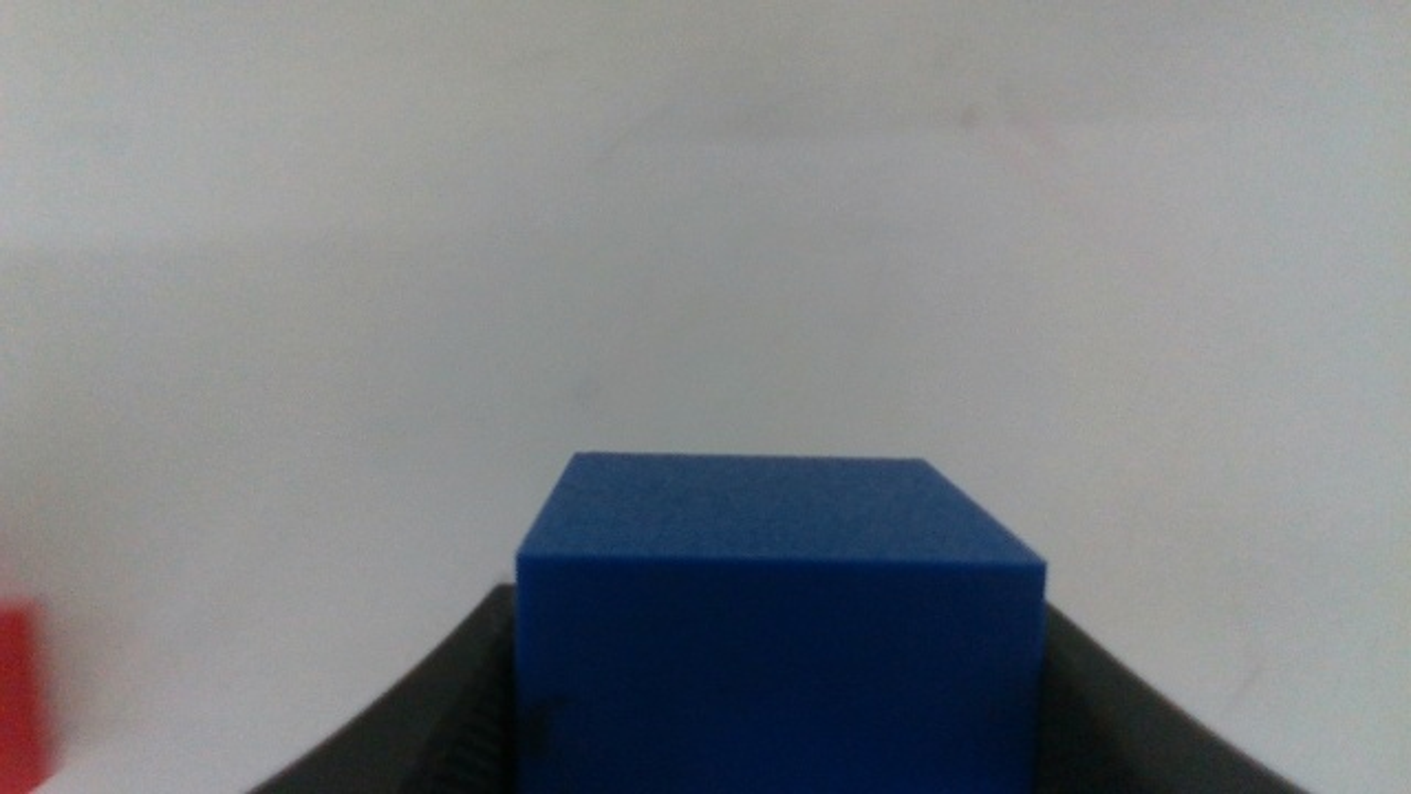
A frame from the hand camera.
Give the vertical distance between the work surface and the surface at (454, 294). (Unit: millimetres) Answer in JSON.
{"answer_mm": 0}
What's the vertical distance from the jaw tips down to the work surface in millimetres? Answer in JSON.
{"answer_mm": 164}
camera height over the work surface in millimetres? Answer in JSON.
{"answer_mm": 281}
